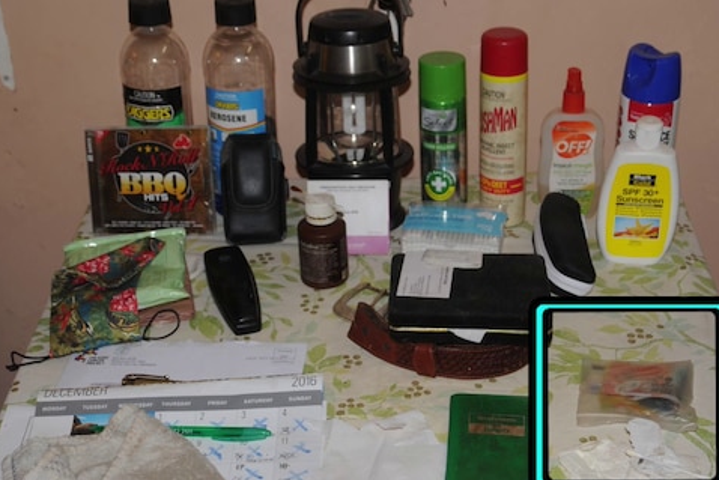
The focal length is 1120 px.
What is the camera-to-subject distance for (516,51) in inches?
51.1

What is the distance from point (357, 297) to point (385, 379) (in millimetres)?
158

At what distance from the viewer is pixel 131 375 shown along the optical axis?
1.11 metres

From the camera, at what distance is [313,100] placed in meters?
1.31

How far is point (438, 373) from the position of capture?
109 centimetres

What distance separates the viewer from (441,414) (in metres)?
1.04

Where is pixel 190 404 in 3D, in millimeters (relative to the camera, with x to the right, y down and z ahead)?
(-159, 154, 1059)

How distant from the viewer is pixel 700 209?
63.1 inches

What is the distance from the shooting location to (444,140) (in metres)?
1.35

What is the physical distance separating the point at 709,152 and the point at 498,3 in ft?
1.23

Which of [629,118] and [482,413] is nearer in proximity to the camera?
[482,413]

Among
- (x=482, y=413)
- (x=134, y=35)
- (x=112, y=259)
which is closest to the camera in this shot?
(x=482, y=413)

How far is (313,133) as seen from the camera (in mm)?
1321

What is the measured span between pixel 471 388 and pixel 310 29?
0.47 meters

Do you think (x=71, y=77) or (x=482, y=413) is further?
(x=71, y=77)

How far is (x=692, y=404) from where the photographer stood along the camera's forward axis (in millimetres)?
1034

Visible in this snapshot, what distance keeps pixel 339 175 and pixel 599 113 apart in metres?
0.43

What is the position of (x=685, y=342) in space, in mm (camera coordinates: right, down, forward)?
(333, 104, 1126)

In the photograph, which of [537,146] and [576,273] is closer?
[576,273]

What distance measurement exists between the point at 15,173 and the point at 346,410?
2.55 ft

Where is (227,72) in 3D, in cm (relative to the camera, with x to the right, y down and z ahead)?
(-17, -21, 146)

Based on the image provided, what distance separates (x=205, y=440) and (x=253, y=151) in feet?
1.29

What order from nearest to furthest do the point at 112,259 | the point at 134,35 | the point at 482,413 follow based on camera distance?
the point at 482,413 → the point at 112,259 → the point at 134,35
